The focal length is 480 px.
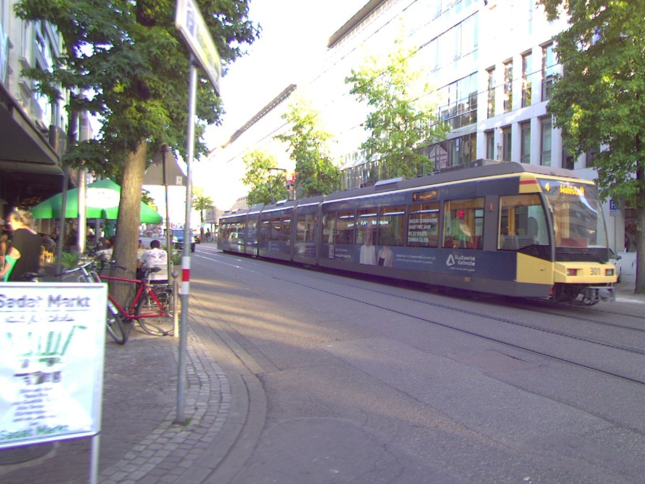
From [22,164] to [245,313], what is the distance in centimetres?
1245

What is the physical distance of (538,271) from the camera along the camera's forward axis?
982 centimetres

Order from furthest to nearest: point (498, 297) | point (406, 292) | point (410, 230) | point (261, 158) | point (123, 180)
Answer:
1. point (261, 158)
2. point (410, 230)
3. point (406, 292)
4. point (498, 297)
5. point (123, 180)

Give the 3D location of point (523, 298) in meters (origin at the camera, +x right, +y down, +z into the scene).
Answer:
(5.06, 1.36, 11.63)

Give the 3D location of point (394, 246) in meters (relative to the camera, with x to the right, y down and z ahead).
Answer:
(2.27, 0.15, 14.88)

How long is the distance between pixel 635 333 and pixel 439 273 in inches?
219

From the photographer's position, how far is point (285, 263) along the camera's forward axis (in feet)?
78.8

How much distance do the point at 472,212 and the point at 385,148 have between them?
1342 cm

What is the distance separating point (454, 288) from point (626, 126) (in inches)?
281

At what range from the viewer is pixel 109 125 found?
7019 mm

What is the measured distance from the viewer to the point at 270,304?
35.1 ft

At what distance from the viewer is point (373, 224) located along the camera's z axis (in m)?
16.3

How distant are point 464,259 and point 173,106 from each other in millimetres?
7611

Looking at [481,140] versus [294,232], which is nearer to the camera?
[294,232]

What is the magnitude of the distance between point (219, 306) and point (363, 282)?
233 inches

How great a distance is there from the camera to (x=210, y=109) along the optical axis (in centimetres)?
739

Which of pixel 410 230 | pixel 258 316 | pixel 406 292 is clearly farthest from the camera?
pixel 410 230

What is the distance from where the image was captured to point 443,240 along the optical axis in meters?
12.5

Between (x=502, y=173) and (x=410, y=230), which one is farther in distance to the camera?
(x=410, y=230)

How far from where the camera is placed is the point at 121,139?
7.41 meters

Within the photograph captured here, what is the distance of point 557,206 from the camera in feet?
31.5

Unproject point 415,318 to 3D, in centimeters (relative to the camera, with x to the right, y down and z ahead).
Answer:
(174, 138, 883)

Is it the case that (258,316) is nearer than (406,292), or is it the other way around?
(258,316)
